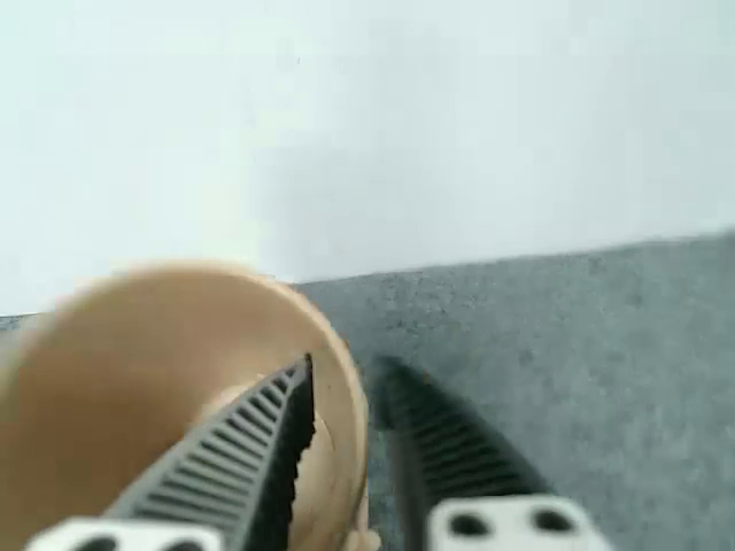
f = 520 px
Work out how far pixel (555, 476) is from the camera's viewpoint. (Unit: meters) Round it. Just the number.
0.29

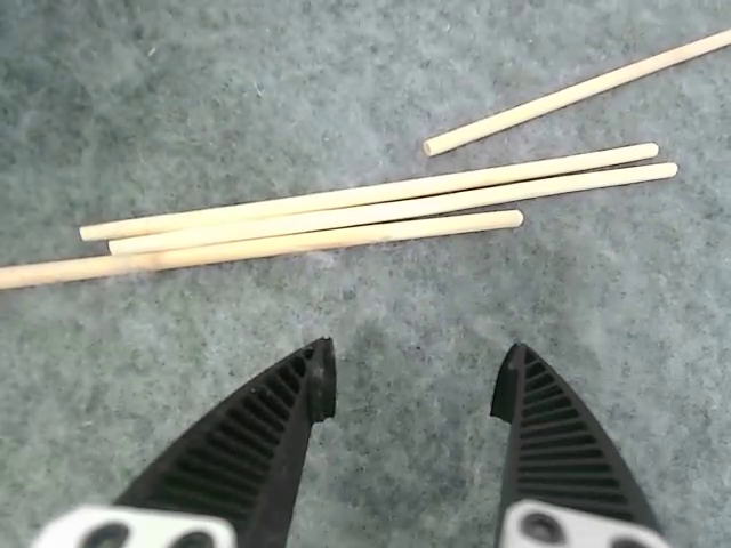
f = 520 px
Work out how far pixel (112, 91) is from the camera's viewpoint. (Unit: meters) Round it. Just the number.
0.15

